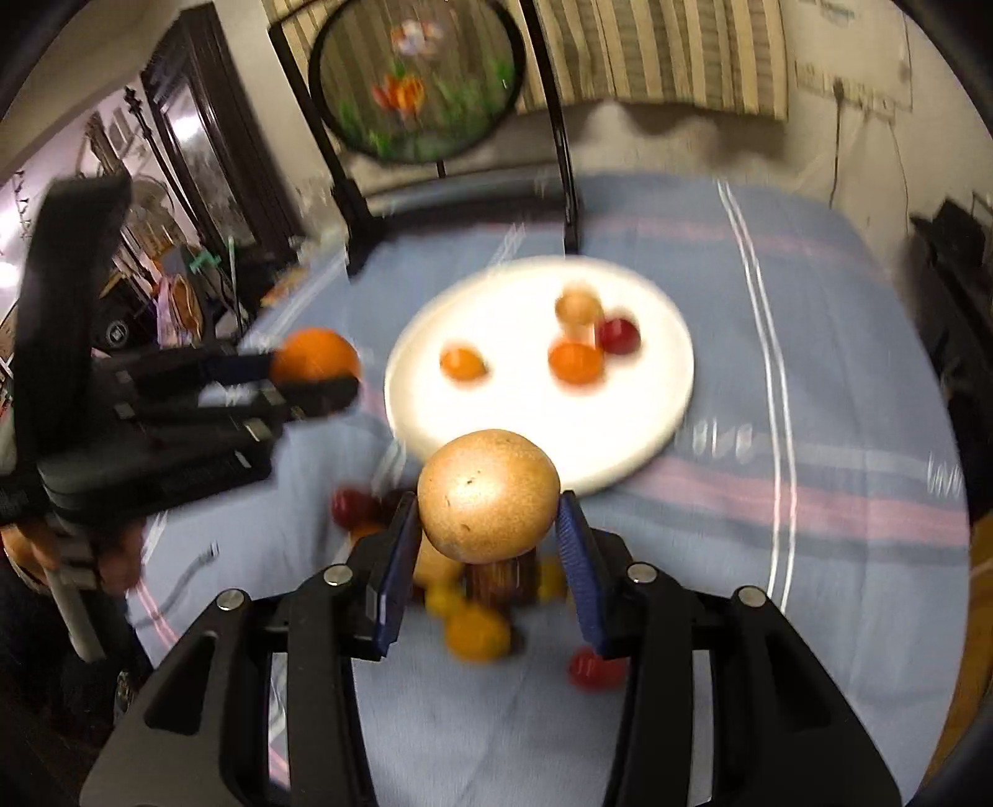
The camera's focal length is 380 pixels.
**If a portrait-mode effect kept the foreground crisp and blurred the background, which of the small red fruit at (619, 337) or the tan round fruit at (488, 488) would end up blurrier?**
The small red fruit.

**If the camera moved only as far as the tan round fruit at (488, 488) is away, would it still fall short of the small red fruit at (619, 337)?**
Yes.

